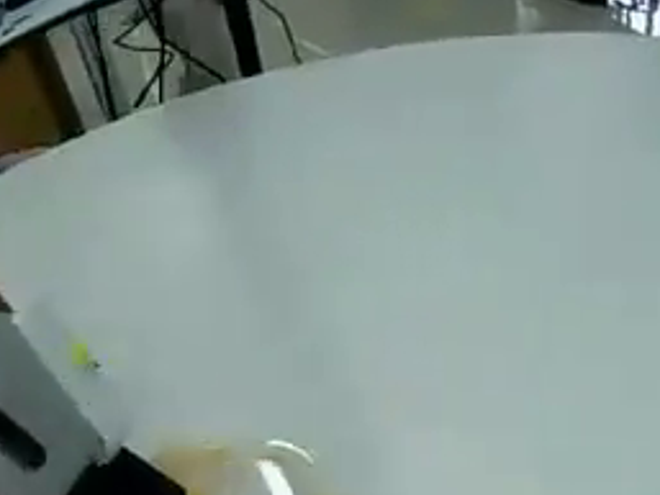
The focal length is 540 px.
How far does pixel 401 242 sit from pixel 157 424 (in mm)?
182

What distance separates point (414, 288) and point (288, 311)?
0.237ft

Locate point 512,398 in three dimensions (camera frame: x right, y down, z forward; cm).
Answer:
(8.8, 6.9, 24.2)

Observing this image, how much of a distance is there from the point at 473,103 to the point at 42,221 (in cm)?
40.0

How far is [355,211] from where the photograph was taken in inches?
14.49

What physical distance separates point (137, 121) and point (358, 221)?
1.039ft

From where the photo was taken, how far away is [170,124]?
0.528 m

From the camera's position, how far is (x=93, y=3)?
1.791ft

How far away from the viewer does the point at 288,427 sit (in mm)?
241

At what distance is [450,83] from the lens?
539 mm

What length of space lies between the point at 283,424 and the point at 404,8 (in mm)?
3575

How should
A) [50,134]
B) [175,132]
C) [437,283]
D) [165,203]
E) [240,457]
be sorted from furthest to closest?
[50,134] > [175,132] > [165,203] > [437,283] > [240,457]

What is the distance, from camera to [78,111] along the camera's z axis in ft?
5.835

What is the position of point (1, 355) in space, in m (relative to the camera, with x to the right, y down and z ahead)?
(-0.057, 0.015, 0.080)

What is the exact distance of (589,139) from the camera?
441 millimetres

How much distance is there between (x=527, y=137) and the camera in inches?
17.38

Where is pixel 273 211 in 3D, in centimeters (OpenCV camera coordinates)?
(-3.9, -2.6, 37.8)

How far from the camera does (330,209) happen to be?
373 millimetres

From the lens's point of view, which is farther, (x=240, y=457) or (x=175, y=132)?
(x=175, y=132)

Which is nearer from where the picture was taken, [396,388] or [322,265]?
[396,388]

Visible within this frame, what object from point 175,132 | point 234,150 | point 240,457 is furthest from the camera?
point 175,132

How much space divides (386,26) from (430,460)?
124.82 inches

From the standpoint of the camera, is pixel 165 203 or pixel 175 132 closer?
pixel 165 203
